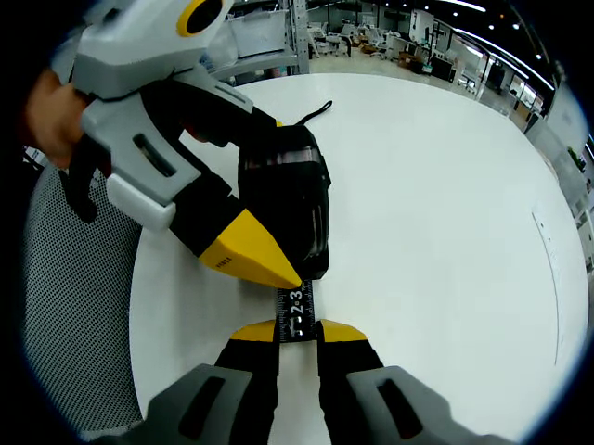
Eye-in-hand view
What distance is the surface at (x=427, y=209) from the camera at?
16.0 centimeters
what is distance of the blade at (x=297, y=313) to the camera
11.4 centimeters
Find the distance between the surface at (x=250, y=248) and the camera.
7.6 centimeters
